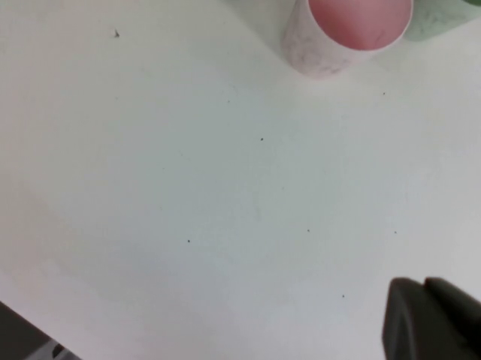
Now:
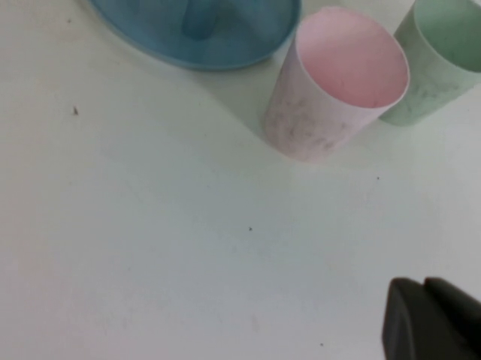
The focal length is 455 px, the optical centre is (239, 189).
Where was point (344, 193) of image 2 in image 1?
[349, 109]
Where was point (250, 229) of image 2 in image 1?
[262, 141]
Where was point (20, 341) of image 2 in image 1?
[87, 221]
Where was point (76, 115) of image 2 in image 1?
[117, 37]
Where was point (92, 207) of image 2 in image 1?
[133, 121]
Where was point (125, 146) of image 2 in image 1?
[159, 66]
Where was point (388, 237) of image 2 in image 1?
[382, 149]
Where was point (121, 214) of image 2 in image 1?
[157, 127]
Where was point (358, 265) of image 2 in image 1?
[350, 173]
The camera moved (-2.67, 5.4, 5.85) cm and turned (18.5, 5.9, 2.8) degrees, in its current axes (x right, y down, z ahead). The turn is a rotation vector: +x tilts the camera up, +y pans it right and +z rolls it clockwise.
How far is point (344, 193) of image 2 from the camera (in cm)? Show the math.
Match in image 1: (349, 109)
Lens distortion: small
Corrected for the turn = (349, 109) rotated by (-18.5, -5.9, -2.8) degrees = (299, 253)
Parallax in y = 253 - 193 = 60 px
Pixels from centre = 253 - 189 = 64 px
Depth = (focal length · move down - pixels from centre · move ahead) / parallax = (455 · 5.4 - 64 · 5.85) / 60 = (2457 - 374.4) / 60 = 2082.6 / 60 = 34.7 cm
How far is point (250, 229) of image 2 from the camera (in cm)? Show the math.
Match in image 1: (262, 141)
Lens distortion: small
Corrected for the turn = (262, 141) rotated by (-18.5, -5.9, -2.8) degrees = (216, 290)
Parallax in y = 290 - 229 = 61 px
Pixels from centre = 290 - 189 = 101 px
Depth = (focal length · move down - pixels from centre · move ahead) / parallax = (455 · 5.4 - 101 · 5.85) / 61 = (2457 - 590.85) / 61 = 1866.15 / 61 = 30.6 cm
